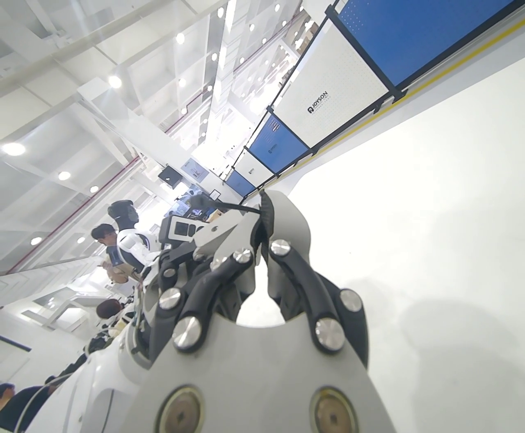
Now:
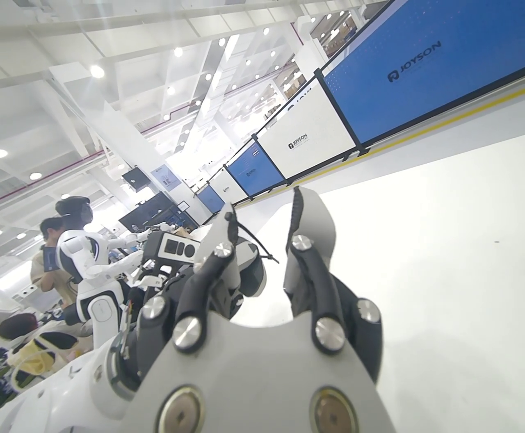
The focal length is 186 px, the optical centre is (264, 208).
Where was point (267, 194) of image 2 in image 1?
[293, 169]
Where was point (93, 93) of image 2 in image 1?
[117, 104]
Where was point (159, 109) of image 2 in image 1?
[175, 104]
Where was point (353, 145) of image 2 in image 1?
[385, 90]
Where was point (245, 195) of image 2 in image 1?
[271, 173]
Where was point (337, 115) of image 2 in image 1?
[361, 58]
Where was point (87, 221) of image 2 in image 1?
[135, 220]
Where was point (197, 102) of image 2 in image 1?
[209, 88]
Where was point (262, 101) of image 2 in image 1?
[274, 68]
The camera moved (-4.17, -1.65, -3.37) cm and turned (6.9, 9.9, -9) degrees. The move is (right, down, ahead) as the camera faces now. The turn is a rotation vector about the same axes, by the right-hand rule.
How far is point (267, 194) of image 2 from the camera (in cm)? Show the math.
Match in image 1: (293, 169)
Lens distortion: small
Without the rotation = (293, 169) rotated by (-6.9, -9.9, 9) degrees = (264, 195)
Disparity in x = 264 - 267 = -3 px, too small to triangulate
Depth ≈ 349.4 cm
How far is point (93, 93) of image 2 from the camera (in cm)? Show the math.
Match in image 1: (117, 104)
Lens distortion: too large to triangulate
Depth ≈ 418.1 cm
